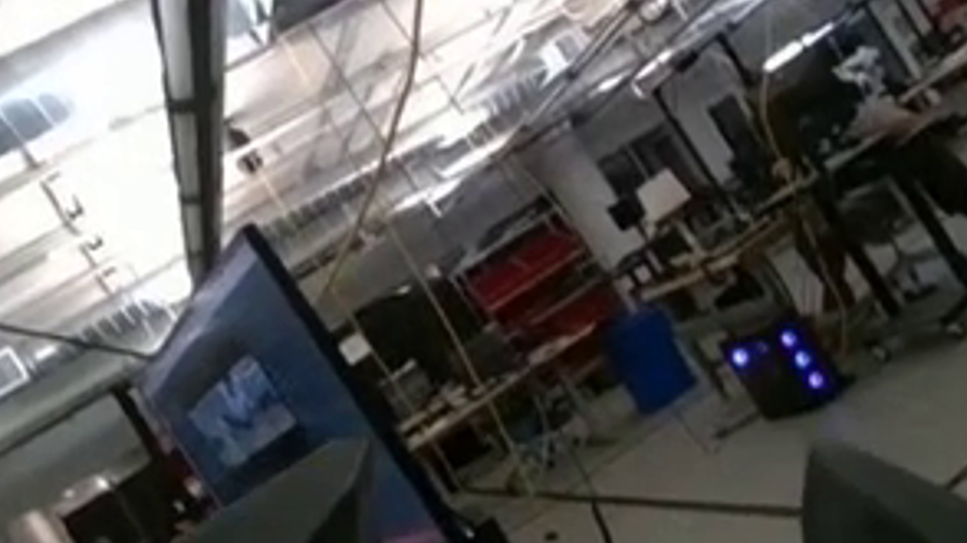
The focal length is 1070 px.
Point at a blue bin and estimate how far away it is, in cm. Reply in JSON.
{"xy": [652, 366], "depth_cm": 555.4}
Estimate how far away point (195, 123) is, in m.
3.42
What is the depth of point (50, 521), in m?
4.77
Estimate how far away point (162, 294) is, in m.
5.05
